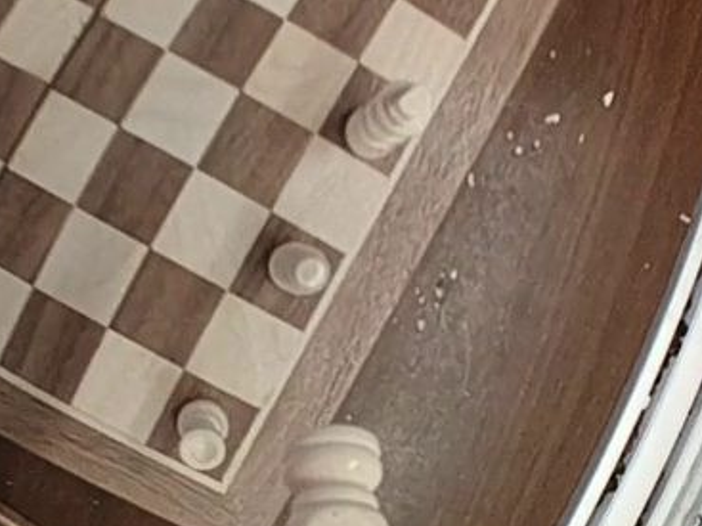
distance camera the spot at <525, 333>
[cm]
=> About 26.3 centimetres from the camera.
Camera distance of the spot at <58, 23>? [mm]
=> That's 197 millimetres.
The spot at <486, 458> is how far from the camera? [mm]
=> 262 millimetres or so.
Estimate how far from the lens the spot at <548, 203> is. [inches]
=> Around 10.4 inches.
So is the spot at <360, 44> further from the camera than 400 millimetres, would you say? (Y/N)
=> N
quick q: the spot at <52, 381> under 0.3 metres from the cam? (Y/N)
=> Y
